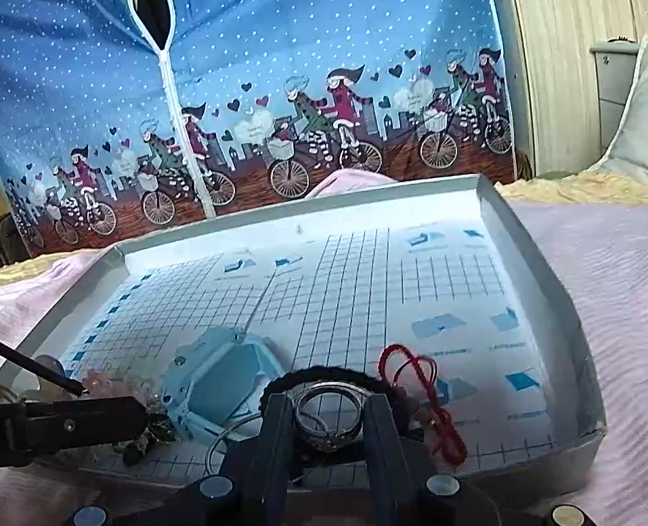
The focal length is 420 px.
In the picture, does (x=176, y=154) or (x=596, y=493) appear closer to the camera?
(x=596, y=493)

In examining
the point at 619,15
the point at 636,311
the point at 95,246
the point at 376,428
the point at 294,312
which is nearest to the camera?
the point at 376,428

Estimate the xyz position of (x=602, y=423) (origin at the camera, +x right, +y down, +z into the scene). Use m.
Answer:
(0.085, 0.046, 0.098)

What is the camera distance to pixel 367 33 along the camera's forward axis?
800 millimetres

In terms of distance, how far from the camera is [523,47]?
0.84 metres

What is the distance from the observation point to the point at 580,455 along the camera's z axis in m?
0.10

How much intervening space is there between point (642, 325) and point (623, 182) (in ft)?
1.24

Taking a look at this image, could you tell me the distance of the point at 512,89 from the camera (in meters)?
0.89

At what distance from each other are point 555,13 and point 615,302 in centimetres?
96.6

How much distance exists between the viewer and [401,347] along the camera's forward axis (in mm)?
198

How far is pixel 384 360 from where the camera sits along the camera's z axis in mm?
195

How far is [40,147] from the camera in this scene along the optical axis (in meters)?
0.98

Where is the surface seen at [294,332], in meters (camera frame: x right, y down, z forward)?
(-0.017, 0.040, 0.235)

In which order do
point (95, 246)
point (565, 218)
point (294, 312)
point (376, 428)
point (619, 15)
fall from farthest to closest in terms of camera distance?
1. point (95, 246)
2. point (619, 15)
3. point (565, 218)
4. point (294, 312)
5. point (376, 428)

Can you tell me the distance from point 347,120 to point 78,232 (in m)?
0.84

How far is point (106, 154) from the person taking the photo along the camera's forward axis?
3.200ft

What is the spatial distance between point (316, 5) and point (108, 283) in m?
0.74

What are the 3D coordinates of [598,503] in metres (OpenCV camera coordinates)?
(0.093, 0.078, 0.099)

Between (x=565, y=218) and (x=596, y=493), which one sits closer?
(x=596, y=493)

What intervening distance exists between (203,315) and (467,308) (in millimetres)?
174

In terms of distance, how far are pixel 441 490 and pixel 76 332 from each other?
0.33m

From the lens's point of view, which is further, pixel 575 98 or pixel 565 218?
pixel 575 98

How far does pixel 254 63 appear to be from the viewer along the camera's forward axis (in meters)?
0.85
